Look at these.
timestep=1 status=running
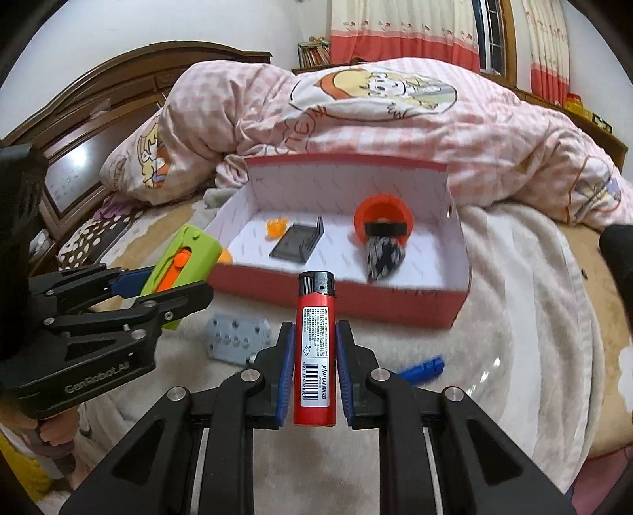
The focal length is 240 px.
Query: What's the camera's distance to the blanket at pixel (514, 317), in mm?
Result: 177 mm
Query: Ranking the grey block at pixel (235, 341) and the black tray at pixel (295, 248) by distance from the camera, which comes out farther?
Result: the black tray
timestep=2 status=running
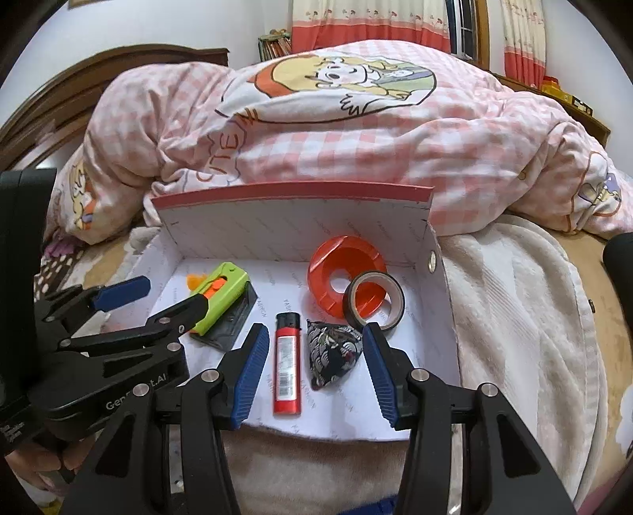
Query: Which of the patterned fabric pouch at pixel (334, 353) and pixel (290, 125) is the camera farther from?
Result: pixel (290, 125)
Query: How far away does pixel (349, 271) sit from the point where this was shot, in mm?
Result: 209 mm
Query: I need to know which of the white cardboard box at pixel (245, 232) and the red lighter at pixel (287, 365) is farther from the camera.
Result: the white cardboard box
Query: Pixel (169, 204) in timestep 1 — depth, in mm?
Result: 484 mm
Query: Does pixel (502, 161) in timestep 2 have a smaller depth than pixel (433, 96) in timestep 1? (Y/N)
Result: Y
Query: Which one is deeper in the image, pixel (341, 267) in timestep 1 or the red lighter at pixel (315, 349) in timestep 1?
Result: pixel (341, 267) in timestep 1
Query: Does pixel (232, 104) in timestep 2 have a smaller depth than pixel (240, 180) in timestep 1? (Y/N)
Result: Y
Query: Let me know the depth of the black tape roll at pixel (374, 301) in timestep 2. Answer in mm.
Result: 194 mm
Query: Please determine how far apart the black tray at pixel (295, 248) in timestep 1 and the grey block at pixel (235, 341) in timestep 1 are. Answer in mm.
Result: 130 mm
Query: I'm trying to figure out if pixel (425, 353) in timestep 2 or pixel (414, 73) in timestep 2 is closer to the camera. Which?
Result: pixel (425, 353) in timestep 2
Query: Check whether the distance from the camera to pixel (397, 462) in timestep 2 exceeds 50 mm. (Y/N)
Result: Y
